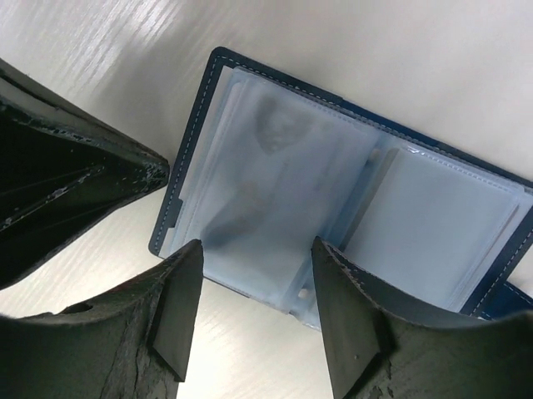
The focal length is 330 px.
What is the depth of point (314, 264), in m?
0.145
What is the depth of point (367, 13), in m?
0.128
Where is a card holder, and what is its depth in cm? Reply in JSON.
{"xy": [280, 168], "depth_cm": 14.6}
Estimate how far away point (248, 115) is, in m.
0.143
